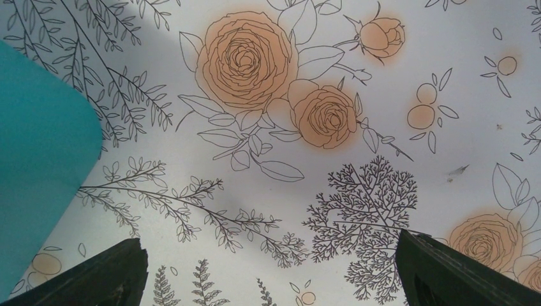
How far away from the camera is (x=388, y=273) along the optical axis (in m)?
0.14

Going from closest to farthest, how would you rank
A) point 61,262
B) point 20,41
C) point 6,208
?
point 6,208
point 20,41
point 61,262

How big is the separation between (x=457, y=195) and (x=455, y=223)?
15 millimetres

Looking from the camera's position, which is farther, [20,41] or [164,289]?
[164,289]

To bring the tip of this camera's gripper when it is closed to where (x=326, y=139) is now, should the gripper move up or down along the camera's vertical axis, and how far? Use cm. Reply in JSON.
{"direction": "up", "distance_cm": 4.1}

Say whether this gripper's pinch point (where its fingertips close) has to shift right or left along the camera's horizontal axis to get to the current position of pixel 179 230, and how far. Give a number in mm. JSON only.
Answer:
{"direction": "left", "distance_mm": 45}

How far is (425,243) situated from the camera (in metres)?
0.09

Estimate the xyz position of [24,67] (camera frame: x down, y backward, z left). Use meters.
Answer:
(-0.031, -0.097, 0.088)

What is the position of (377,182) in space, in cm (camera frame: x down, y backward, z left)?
(1.3, -12.6, -4.9)

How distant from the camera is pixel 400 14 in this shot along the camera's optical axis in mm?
112

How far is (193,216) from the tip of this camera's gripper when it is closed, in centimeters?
4.8

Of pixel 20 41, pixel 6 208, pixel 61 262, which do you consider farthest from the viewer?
pixel 61 262

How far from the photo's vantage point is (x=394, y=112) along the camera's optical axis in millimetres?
120

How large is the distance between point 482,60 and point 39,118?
169 mm

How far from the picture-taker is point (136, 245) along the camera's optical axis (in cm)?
9.1

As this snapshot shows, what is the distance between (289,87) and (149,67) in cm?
5.8

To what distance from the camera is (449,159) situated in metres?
0.13

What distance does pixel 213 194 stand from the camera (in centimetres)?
12.3

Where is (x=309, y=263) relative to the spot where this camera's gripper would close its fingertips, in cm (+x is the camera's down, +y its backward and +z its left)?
(1.9, -3.8, -1.7)

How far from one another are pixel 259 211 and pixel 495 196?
11.4cm

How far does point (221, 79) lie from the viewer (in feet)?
0.37

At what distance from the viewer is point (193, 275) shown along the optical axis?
0.13m

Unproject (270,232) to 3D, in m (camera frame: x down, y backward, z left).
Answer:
(0.036, -0.129, 0.001)

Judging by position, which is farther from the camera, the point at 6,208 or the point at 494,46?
the point at 494,46

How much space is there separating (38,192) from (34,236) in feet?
0.11

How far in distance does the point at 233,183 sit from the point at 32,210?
7.2cm
